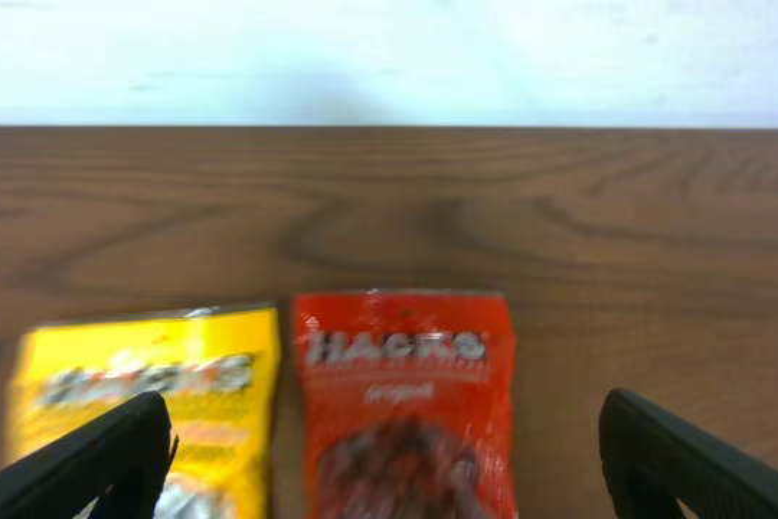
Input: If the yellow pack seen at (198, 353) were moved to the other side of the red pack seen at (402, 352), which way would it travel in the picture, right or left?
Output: right
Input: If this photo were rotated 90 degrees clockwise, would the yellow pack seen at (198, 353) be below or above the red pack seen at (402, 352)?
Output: above
